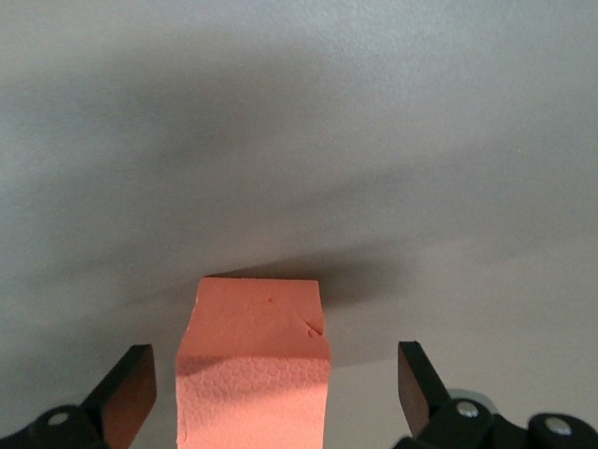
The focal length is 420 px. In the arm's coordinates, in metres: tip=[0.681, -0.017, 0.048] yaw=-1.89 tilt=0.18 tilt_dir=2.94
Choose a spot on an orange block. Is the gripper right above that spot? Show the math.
Orange block: pixel (254, 368)
Spot straight below the gripper: (277, 348)
Error right in the picture: about -0.008 m
Error up in the picture: about -0.004 m
Picture right, in the arm's axes = (cos(yaw), sin(yaw)) = (cos(-1.89), sin(-1.89)) = (-0.314, -0.949)
Picture up, in the arm's axes = (-sin(yaw), cos(yaw)) = (0.949, -0.314)
Move = error right * picture right + error up * picture up = -0.008 * (-0.314, -0.949) + (-0.004) * (0.949, -0.314) = (-0.001, 0.009) m
Target = tip + move = (0.681, -0.017) + (-0.001, 0.009) = (0.680, -0.008) m
Length of the move = sqrt((-0.001)^2 + 0.009^2) = 0.009 m
Lined up (within 0.02 m)? 0.009 < 0.02, so yes
